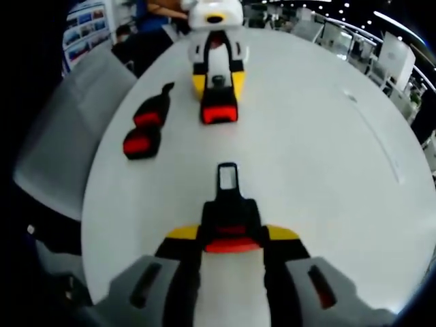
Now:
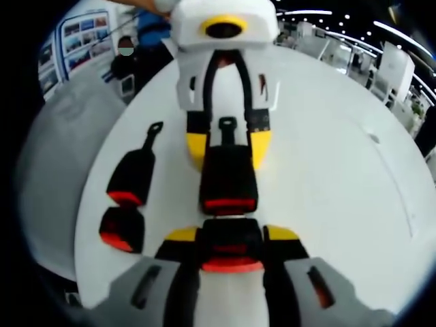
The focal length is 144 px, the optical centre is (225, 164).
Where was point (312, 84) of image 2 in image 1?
[298, 58]
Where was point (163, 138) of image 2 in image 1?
[175, 91]
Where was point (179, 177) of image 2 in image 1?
[188, 108]
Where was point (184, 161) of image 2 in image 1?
[192, 100]
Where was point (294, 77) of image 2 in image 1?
[282, 53]
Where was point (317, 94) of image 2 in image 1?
[301, 65]
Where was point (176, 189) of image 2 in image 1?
[186, 114]
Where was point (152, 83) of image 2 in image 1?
[158, 61]
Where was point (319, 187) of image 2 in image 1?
[292, 114]
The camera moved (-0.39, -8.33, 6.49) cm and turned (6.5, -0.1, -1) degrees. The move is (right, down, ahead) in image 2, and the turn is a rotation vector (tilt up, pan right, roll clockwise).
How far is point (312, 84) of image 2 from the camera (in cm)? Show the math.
In image 1: (298, 58)
Lens distortion: too large to triangulate
Depth by eye ≈ 35.0 cm
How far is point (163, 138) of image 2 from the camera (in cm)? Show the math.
In image 1: (175, 91)
Lens distortion: too large to triangulate
Depth by eye ≈ 20.9 cm
